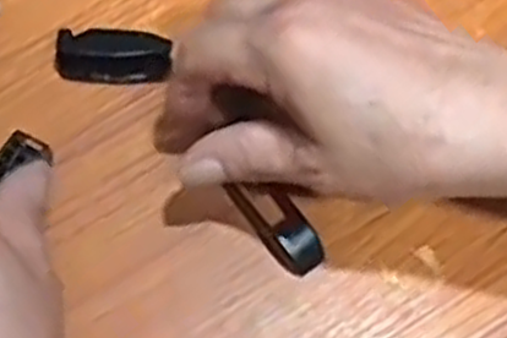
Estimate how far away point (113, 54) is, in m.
0.394
